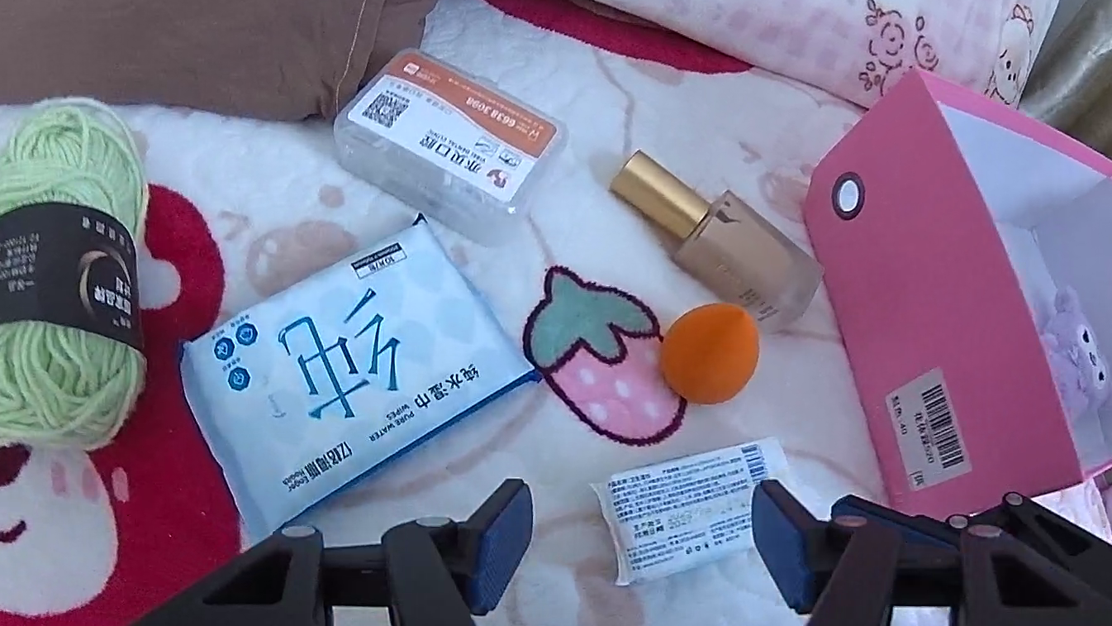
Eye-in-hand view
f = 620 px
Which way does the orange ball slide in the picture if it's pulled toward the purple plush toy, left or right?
Right.
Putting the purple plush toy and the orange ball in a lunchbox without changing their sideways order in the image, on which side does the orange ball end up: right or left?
Left.
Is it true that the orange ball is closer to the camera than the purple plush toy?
Yes.
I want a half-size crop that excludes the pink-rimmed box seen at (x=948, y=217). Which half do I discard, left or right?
Right.
